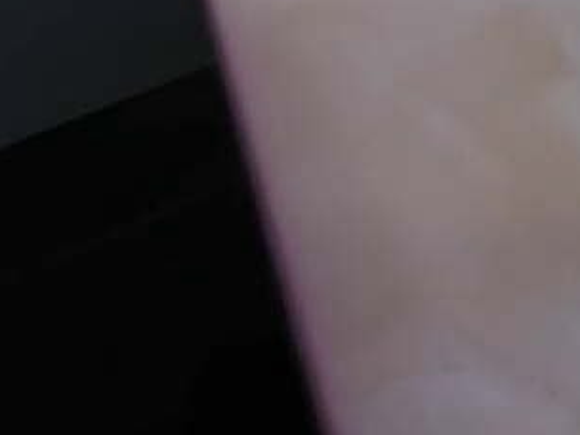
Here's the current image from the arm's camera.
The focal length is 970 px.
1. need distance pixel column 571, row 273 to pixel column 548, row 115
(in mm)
22 millimeters
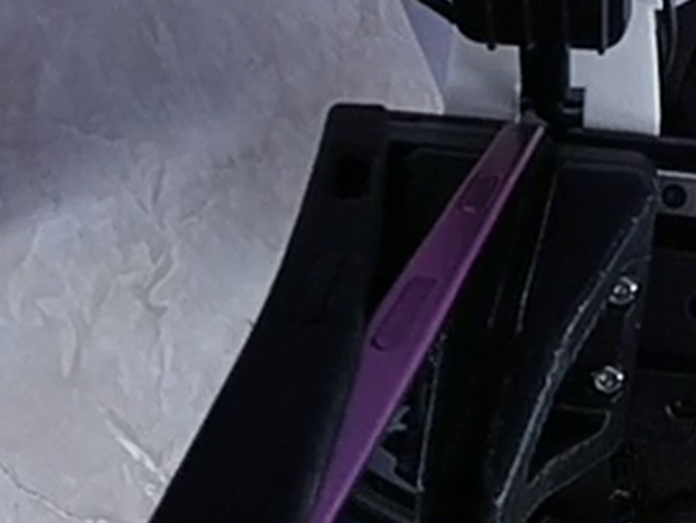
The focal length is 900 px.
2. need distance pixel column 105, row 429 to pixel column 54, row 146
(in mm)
102 millimeters
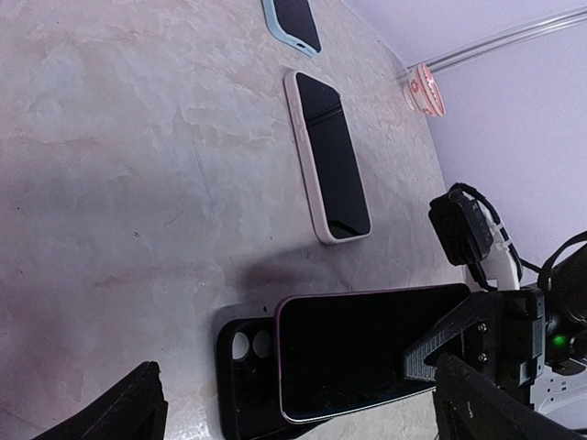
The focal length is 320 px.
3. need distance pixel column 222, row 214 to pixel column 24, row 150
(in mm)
110 millimeters
